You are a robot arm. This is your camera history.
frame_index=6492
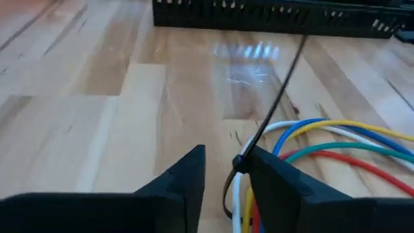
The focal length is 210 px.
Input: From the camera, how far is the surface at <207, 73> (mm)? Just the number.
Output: 232
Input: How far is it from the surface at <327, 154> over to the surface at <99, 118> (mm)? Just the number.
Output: 192
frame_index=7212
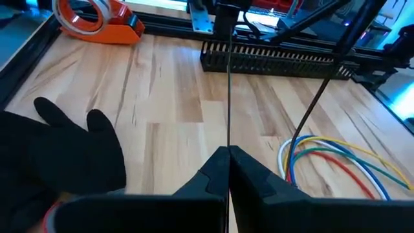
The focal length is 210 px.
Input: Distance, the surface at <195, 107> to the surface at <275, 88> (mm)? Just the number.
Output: 204
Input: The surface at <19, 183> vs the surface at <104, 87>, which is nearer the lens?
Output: surface at <19, 183>
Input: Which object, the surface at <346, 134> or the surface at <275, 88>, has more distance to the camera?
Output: surface at <275, 88>
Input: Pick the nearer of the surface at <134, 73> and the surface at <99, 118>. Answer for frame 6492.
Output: surface at <99, 118>
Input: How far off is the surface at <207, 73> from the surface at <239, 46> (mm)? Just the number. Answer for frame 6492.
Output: 84
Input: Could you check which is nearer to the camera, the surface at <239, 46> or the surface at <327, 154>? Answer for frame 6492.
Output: surface at <327, 154>
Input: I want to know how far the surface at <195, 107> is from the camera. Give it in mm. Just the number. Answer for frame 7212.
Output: 363
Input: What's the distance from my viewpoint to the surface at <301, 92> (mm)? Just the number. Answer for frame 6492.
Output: 230
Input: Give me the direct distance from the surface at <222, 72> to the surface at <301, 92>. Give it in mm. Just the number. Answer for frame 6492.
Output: 90
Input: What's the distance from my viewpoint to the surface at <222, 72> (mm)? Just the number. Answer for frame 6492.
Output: 238
